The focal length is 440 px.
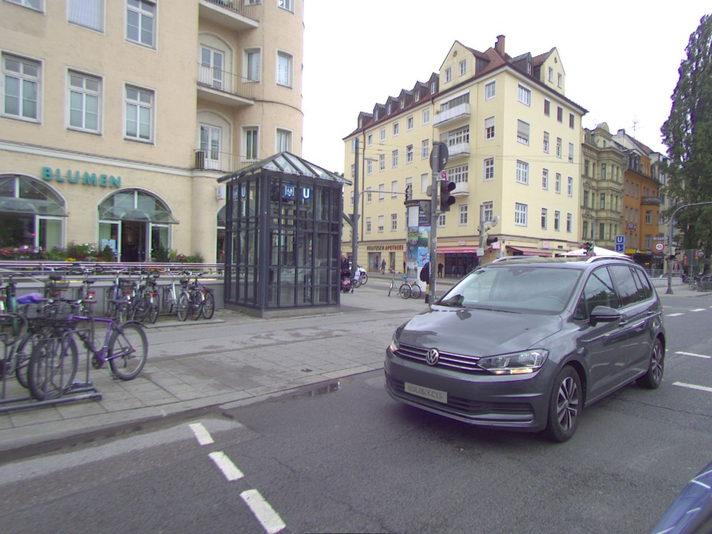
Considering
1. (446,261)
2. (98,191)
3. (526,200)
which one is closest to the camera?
(98,191)

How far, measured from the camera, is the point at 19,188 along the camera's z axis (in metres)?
16.9

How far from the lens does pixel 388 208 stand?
5179cm

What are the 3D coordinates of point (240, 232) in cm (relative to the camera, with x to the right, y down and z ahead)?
(-306, -87, 1167)

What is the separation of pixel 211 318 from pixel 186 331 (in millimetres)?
1522

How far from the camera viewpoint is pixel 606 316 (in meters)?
4.26

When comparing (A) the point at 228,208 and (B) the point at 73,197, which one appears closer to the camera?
(A) the point at 228,208

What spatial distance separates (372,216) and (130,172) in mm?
38464

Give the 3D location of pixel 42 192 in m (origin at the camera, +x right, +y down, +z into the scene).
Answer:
(-13.08, -2.99, 18.20)

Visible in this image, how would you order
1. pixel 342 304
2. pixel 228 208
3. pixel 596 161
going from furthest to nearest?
pixel 596 161
pixel 342 304
pixel 228 208

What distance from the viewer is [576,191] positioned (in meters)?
46.7

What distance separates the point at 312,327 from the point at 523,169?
35491 millimetres

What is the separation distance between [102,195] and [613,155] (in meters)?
51.8

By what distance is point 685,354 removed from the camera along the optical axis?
25.8 feet

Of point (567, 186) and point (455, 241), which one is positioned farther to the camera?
point (567, 186)

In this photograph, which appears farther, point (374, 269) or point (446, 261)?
point (374, 269)

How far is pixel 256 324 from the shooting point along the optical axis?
957cm

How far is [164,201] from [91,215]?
293cm

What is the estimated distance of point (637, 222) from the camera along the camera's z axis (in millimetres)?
59853

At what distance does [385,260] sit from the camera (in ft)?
158

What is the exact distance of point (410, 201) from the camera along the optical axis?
19.2 meters

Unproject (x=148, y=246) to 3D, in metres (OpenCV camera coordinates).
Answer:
(-8.91, -0.85, 18.84)

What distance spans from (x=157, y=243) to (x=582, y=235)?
4376cm
